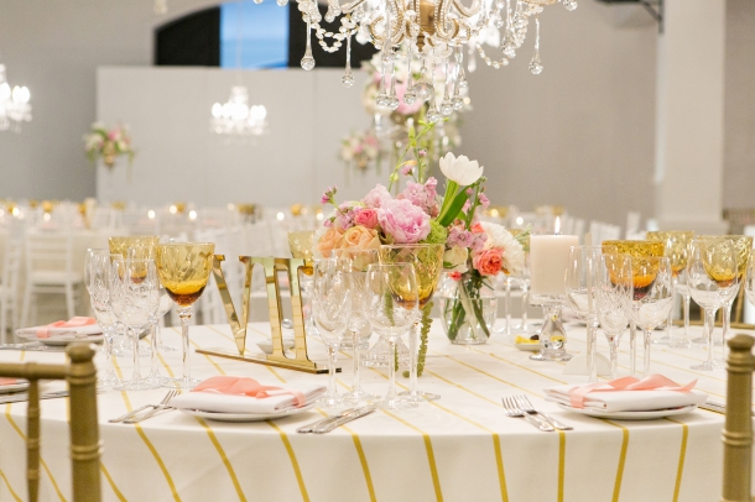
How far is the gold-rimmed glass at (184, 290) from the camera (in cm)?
155.3
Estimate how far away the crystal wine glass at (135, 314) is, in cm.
151.4
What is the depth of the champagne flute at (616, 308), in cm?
144.7
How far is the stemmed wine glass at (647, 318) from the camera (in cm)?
148.3
